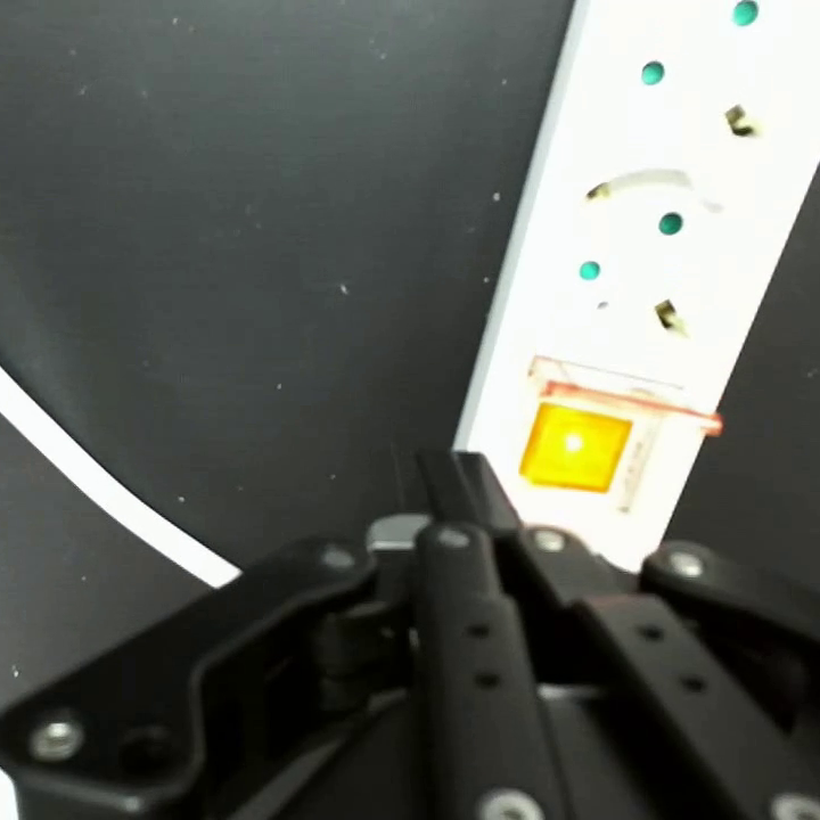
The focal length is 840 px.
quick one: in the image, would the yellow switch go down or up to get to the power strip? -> up
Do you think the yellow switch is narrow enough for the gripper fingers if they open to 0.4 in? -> No.
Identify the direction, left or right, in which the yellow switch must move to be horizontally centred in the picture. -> left
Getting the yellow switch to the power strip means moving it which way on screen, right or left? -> right
